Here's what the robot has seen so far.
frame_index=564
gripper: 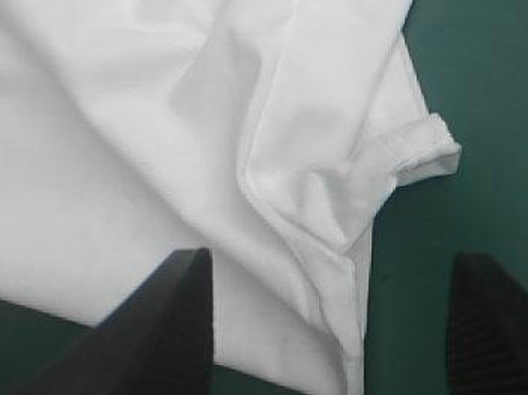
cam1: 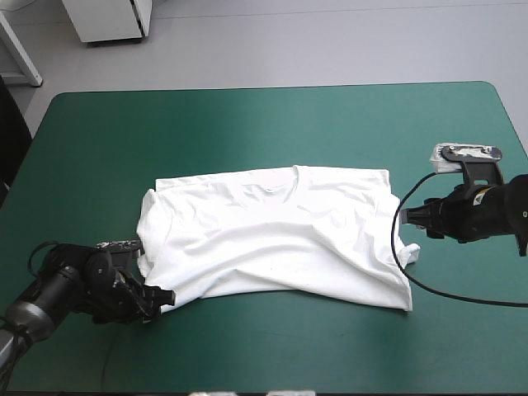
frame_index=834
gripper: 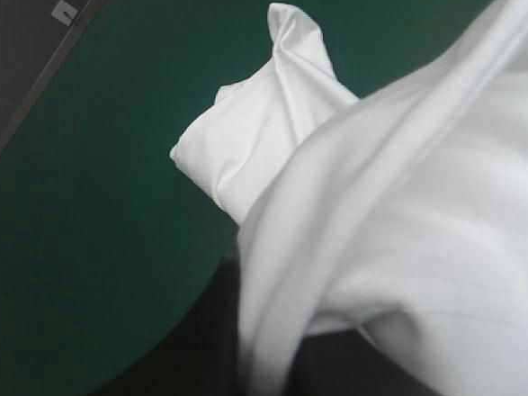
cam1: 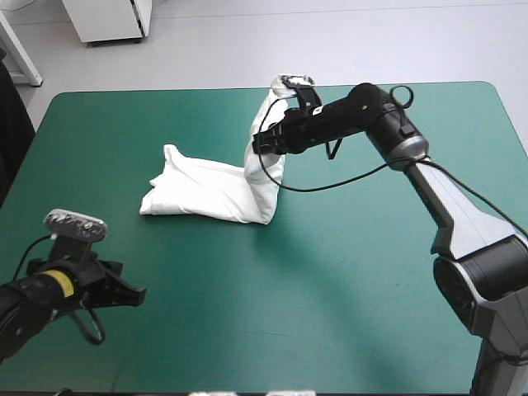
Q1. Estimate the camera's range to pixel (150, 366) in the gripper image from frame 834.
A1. 7.1cm.

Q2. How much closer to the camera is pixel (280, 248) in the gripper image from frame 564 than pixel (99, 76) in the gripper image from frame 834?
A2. 25.7cm.

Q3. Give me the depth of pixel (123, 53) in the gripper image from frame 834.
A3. 55.4cm.

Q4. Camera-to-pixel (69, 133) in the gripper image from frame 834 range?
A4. 56.9cm.

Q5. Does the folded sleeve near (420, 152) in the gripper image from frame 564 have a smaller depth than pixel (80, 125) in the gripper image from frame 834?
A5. Yes.

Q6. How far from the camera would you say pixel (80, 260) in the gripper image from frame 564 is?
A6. 34.0cm.

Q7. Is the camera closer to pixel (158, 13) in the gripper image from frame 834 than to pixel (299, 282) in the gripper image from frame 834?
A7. No.

